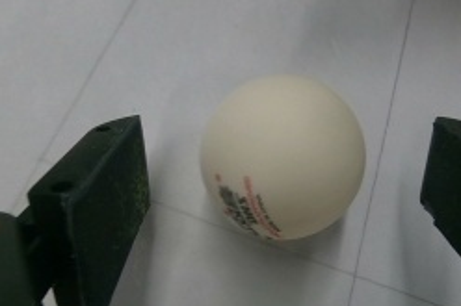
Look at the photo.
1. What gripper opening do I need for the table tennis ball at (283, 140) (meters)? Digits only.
0.037
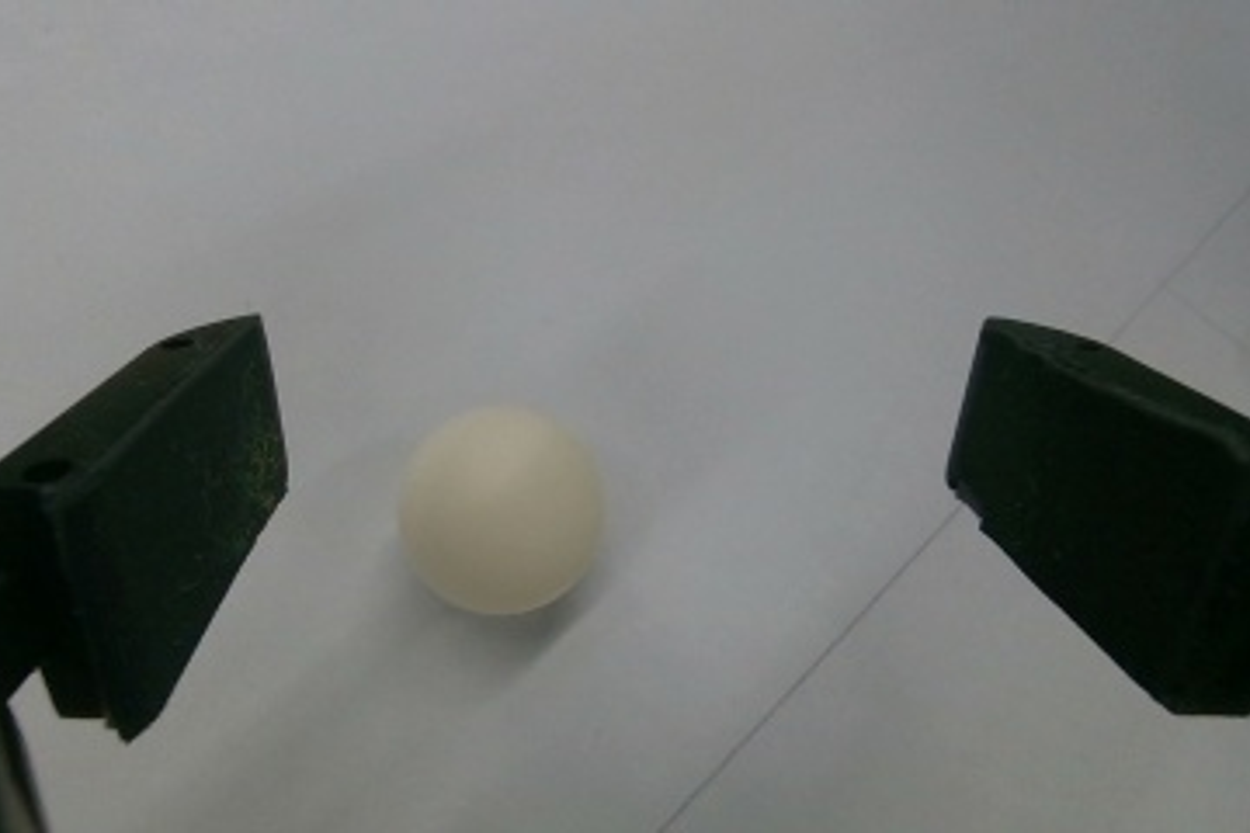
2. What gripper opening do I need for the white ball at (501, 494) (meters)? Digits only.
0.037
